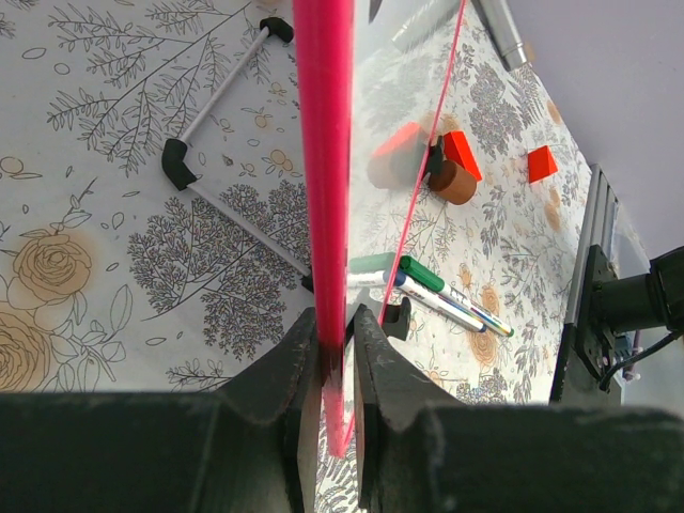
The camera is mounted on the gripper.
the spot at x=622, y=252 camera range (m) = 0.72
which nearer the spot at x=560, y=159 vs the spot at x=66, y=84 = spot at x=66, y=84
camera range to the spot at x=524, y=375 (m) = 0.41
the spot at x=524, y=375 ↔ the spot at x=397, y=357 distance (m) = 0.35
closer one (the spot at x=397, y=357, the spot at x=135, y=110) = spot at x=397, y=357
the spot at x=201, y=284 depth estimate (m) = 0.22
the spot at x=560, y=159 → the spot at x=66, y=84 length (m) = 0.62
